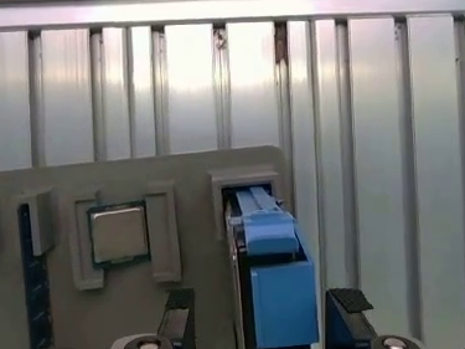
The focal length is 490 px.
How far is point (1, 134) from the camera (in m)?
0.314
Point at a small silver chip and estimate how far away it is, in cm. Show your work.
Pixel: (118, 226)
Opposite edges: (92, 237), (145, 232)
Size in the image = √((145 - 92)² + (237 - 232)²) = 53 px
Physical size ≈ 3.1 cm
Distance from the camera = focal length × physical size / size in the image = 490 × 3.1 / 53 = 28.7 cm
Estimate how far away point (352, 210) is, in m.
0.322
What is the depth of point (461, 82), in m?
0.327
